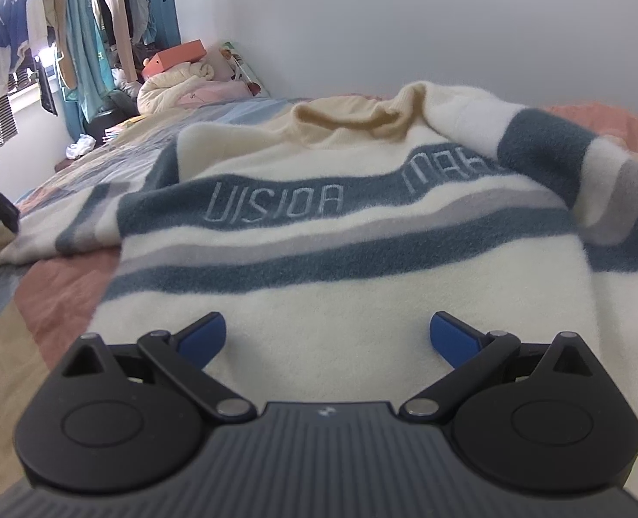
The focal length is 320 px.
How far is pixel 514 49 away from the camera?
1028mm

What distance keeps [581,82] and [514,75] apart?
36.3 cm

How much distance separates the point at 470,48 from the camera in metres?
1.13

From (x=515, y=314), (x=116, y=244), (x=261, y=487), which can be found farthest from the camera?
(x=116, y=244)

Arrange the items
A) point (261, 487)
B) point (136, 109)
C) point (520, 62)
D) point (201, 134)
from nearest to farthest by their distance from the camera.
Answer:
point (261, 487) → point (201, 134) → point (520, 62) → point (136, 109)

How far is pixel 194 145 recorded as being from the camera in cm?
40.0

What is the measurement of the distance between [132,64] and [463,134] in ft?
5.53

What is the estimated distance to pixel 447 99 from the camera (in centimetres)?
31.7

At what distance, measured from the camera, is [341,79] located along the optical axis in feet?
4.98

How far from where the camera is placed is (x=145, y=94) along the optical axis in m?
1.46

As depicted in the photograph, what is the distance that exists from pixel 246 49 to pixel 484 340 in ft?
6.70

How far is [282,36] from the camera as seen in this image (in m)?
1.48

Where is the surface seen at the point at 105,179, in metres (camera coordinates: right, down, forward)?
(-0.427, -0.149, 0.522)

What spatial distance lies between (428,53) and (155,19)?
1561 millimetres

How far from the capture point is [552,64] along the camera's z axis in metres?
0.98

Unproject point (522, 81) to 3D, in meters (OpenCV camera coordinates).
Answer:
(0.952, -0.816, 1.105)

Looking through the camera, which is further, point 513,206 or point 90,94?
point 90,94

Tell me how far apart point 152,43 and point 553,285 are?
2158 mm

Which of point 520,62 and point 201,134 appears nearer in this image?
point 201,134

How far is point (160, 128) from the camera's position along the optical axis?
2.500 ft

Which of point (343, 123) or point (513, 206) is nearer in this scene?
point (513, 206)

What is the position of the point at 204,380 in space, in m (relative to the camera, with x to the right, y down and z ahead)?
(-0.027, 0.029, 0.069)

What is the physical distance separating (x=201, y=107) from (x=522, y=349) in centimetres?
99.0
